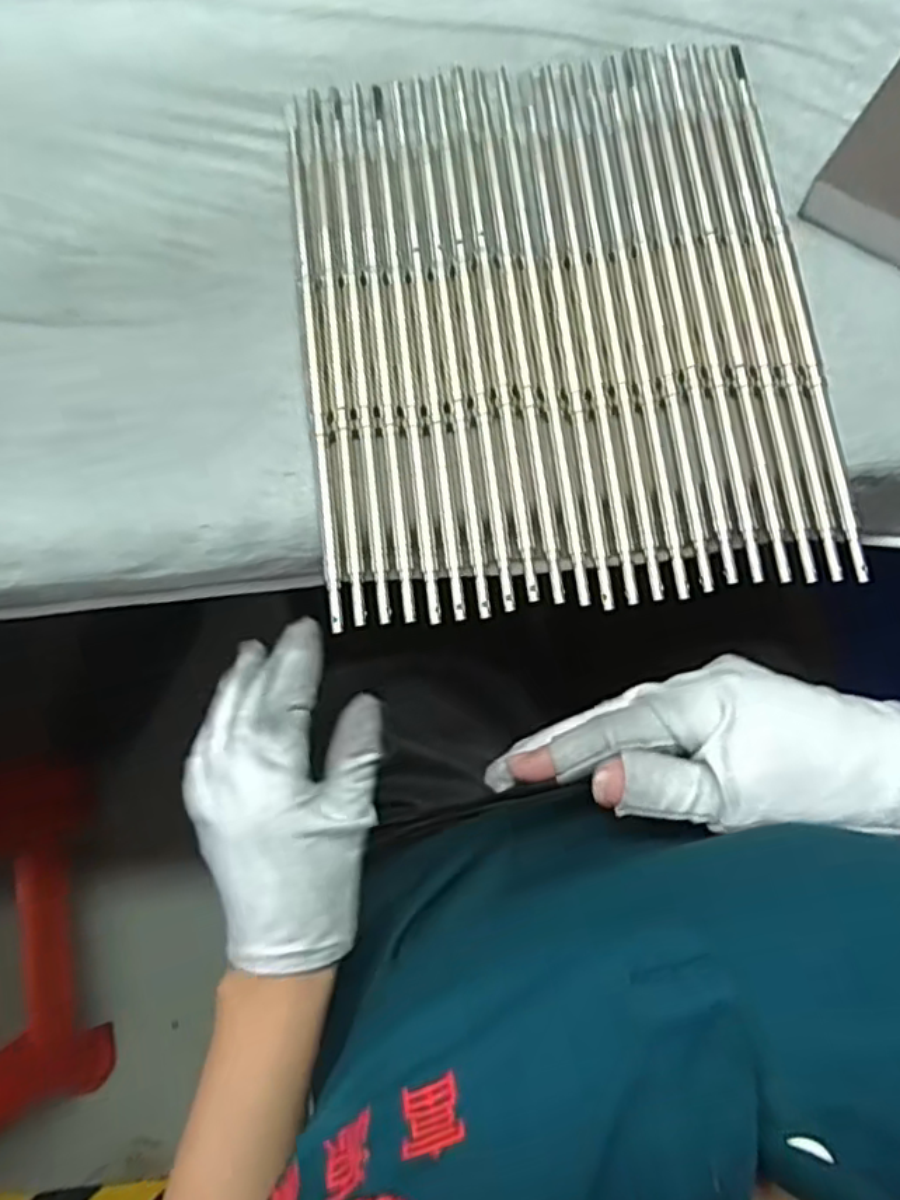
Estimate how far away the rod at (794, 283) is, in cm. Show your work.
Edges: (733, 46), (865, 580)
Actual size ≈ 23.7 cm
Apparent size = √((865 − 733)² + (580 − 46)²) = 550 px
Focal length ≈ 840 px
Distance = focal length × actual size / apparent size = 840 × 23.7 / 550 = 36.2 cm
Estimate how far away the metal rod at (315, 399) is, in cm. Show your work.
Edges: (288, 119), (338, 633)
Actual size ≈ 22.6 cm
Apparent size = √((338 − 288)² + (633 − 119)²) = 516 px
Distance = focal length × actual size / apparent size = 840 × 22.6 / 516 = 36.8 cm
